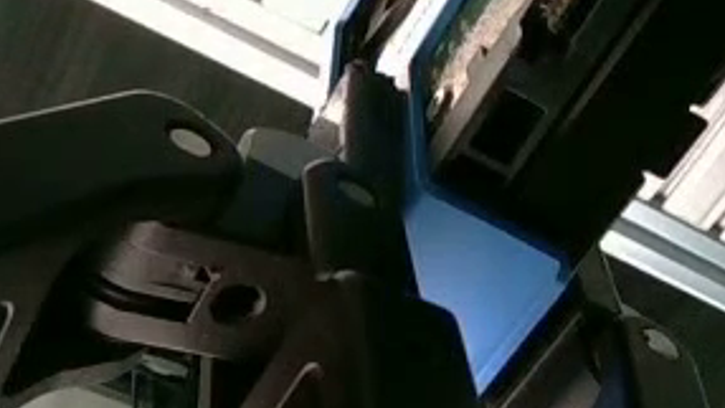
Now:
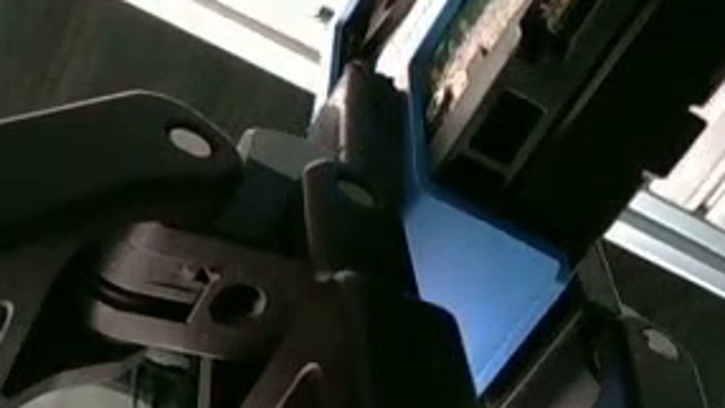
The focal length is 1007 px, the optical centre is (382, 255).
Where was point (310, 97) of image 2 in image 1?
[308, 110]
